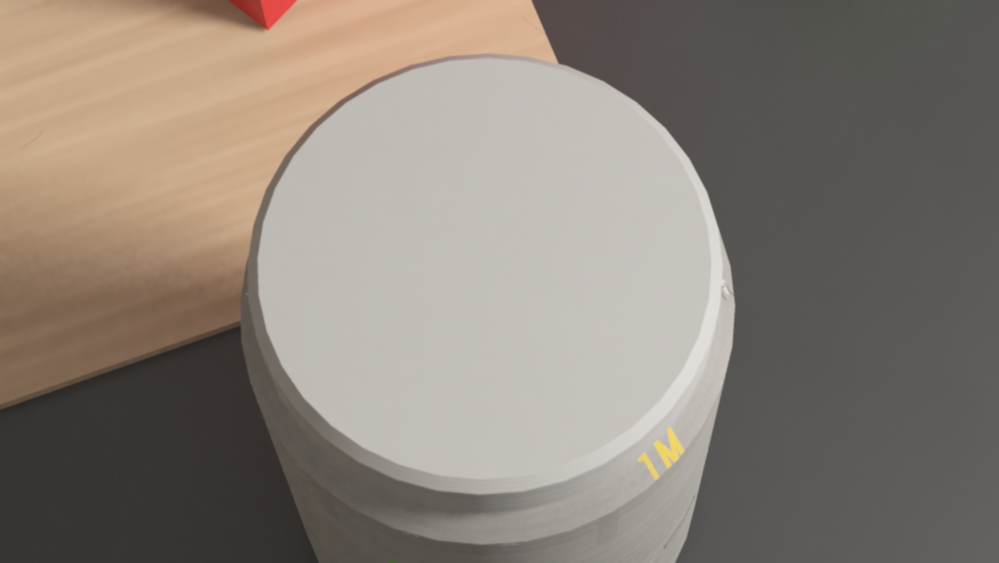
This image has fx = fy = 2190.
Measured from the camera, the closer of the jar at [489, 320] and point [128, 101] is the jar at [489, 320].
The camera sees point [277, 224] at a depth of 37 centimetres.
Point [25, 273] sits 50 centimetres from the camera.
